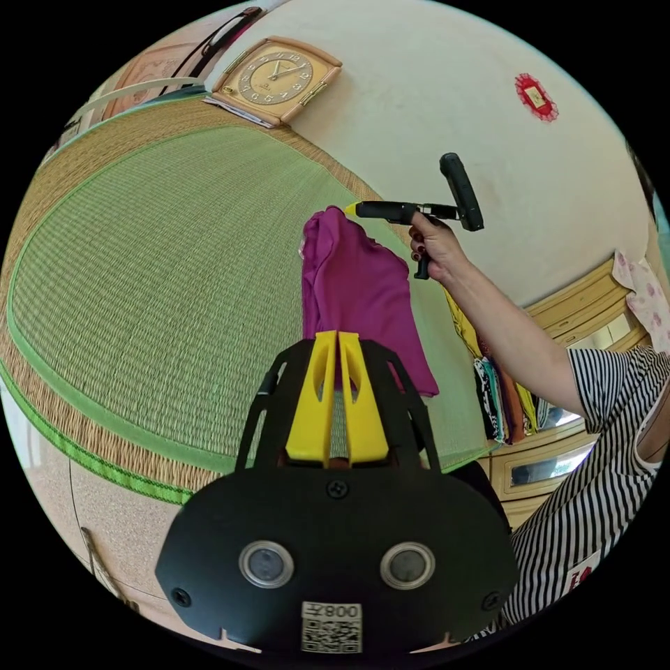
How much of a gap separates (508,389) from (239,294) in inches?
40.02

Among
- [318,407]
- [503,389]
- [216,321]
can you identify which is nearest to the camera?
[318,407]

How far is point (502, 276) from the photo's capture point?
112.2 cm

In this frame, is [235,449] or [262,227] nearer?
[235,449]

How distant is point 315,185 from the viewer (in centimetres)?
44.4

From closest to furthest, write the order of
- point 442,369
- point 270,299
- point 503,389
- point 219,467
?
point 219,467 → point 270,299 → point 442,369 → point 503,389

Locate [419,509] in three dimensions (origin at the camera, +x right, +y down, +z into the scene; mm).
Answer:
(23, 47, 40)

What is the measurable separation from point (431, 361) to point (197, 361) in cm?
49.1

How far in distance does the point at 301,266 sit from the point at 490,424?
3.132 ft

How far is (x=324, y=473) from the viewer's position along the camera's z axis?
51mm

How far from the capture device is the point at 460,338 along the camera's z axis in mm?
784

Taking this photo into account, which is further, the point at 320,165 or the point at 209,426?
the point at 320,165

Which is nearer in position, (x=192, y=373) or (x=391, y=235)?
(x=192, y=373)

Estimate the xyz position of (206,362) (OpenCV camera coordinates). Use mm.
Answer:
(-129, 20, 164)

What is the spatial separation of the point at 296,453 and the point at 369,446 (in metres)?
0.026

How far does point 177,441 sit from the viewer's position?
12.0 cm

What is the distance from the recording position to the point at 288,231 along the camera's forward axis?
1.032ft

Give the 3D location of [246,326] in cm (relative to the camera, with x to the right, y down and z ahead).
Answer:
(-10.4, -1.6, 20.7)

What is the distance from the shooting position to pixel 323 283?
0.277 metres

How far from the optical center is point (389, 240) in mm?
608

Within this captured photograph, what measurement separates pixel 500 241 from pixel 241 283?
4.785ft

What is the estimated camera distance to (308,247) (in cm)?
31.5

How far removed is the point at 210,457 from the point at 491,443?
102.7 centimetres
